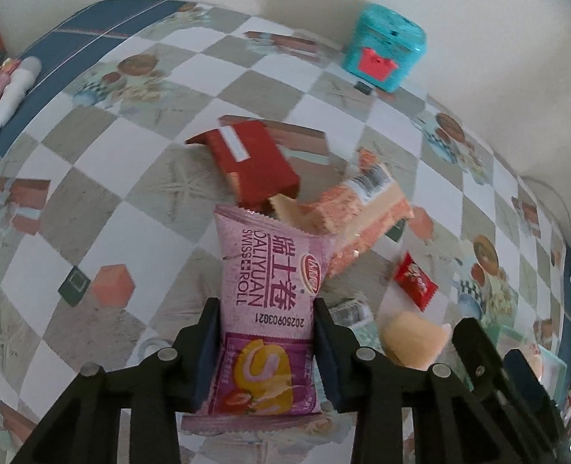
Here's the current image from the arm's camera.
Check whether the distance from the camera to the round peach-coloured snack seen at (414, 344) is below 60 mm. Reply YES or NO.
NO
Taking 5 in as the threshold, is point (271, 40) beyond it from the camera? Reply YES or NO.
YES
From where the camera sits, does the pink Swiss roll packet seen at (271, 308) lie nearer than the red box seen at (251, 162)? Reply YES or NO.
YES
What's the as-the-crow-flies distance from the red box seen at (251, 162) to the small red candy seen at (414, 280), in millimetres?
138 mm
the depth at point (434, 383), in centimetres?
6.1 cm
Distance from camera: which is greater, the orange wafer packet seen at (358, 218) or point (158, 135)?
Point (158, 135)
